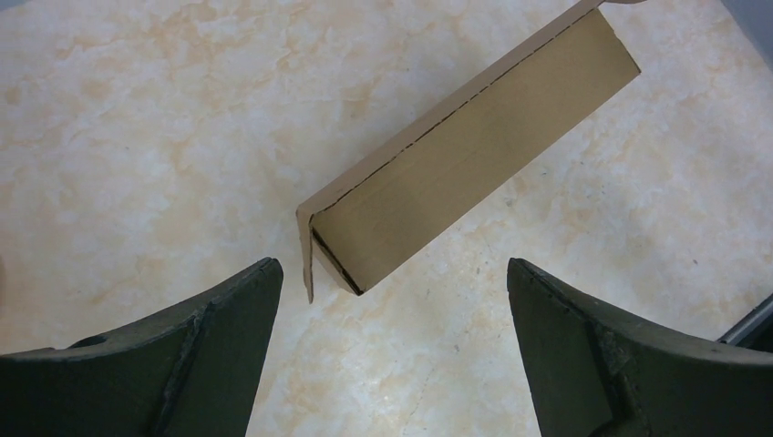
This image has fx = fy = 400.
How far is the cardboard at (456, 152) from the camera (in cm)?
25.2
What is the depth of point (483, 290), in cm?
42.4
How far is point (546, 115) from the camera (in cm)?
26.2
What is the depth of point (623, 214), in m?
0.468
